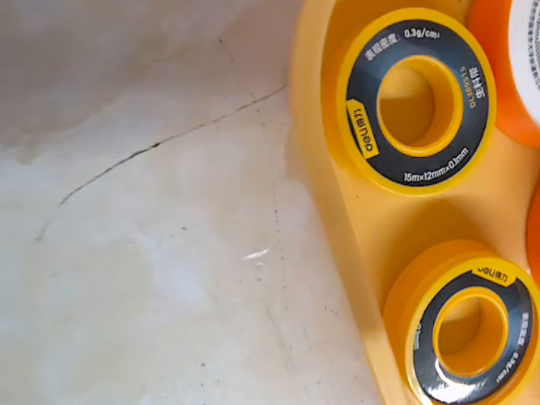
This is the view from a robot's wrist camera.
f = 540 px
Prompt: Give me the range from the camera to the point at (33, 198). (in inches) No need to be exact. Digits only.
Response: 6

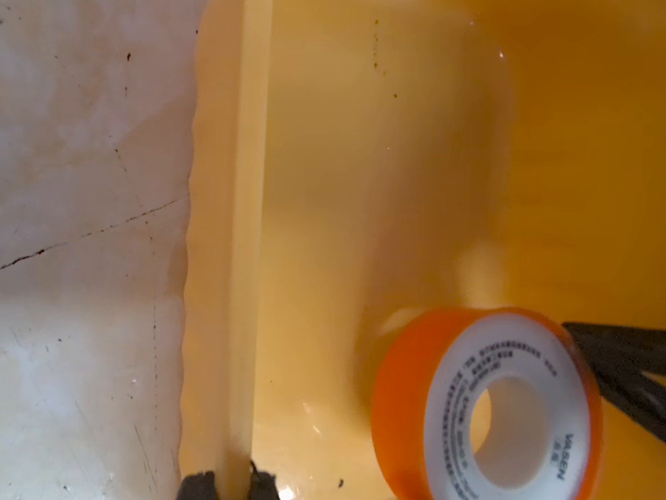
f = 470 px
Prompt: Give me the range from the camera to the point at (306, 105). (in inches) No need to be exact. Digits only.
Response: 7

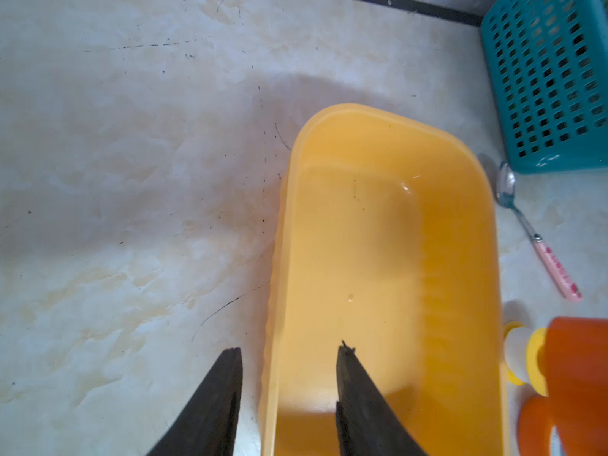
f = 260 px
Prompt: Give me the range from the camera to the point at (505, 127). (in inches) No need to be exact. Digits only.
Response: 12

